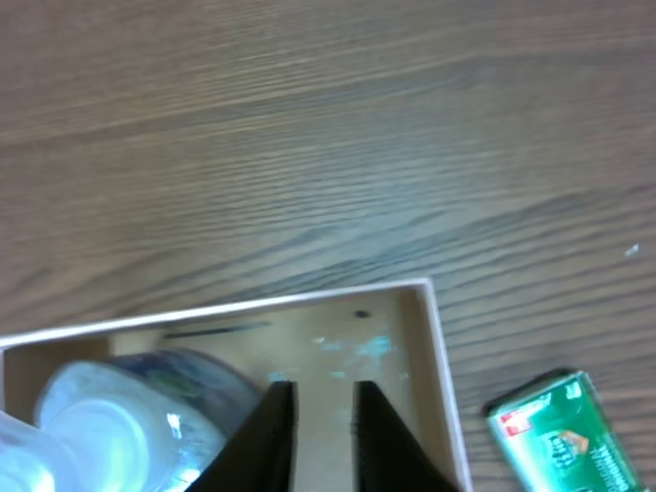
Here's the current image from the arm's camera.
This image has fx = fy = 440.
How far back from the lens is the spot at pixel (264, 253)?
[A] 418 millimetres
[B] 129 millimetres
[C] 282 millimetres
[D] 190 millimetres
C
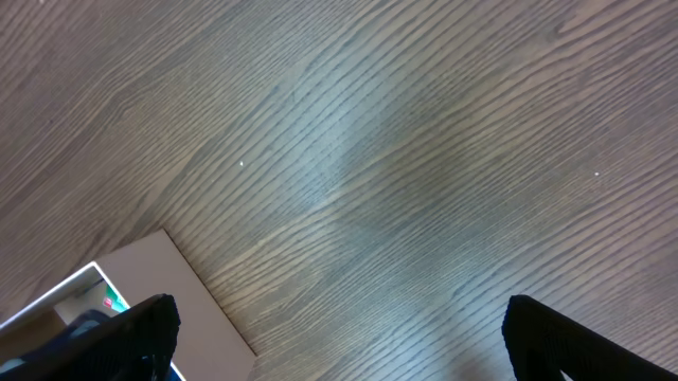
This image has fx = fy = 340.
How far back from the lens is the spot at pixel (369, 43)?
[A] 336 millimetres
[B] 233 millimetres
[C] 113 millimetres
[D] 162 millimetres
A
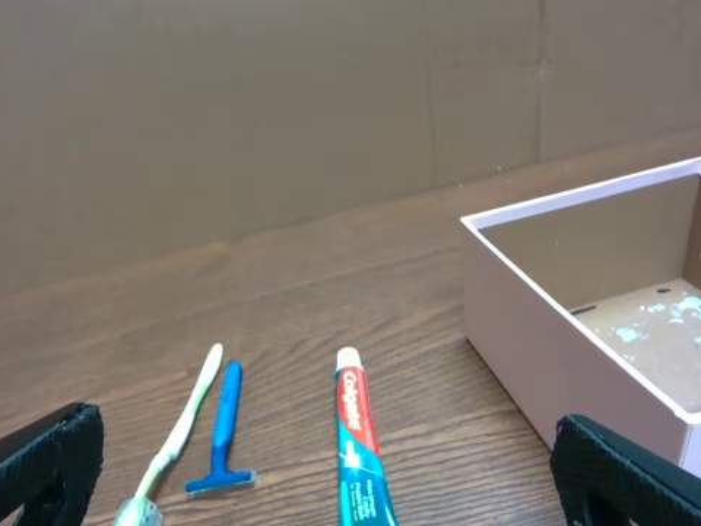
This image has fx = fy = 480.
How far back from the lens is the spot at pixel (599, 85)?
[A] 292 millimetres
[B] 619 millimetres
B
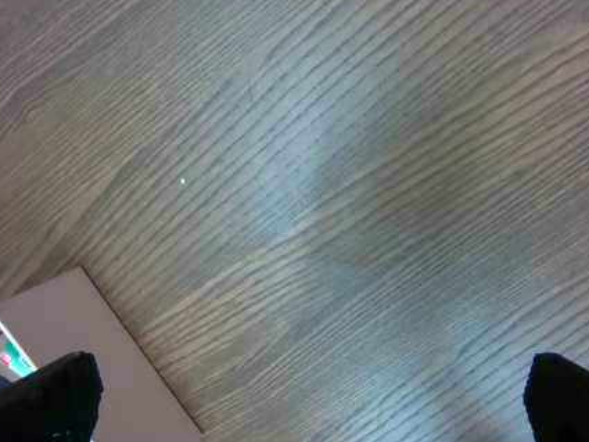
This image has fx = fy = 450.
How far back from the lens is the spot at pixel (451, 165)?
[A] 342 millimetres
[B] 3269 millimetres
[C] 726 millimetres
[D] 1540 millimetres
A
